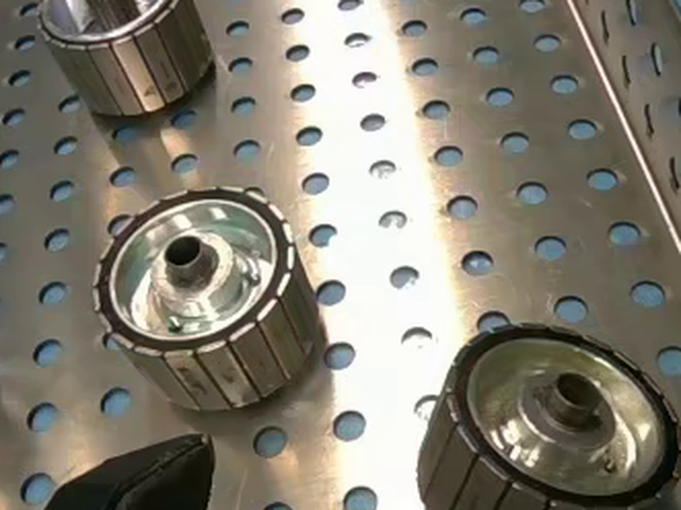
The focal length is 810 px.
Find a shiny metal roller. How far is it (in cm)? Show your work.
Location: (120, 21)
Endpoints: (59, 67), (192, 1)
Size in pixels = √((192 - 59)² + (67 - 1)²) = 148 px
Actual size ≈ 3.3 cm
Depth = focal length · actual size / size in pixels = 810 · 3.3 / 148 = 18.1 cm
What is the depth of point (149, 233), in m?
0.143
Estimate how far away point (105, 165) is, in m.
0.184
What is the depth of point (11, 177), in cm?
18.5
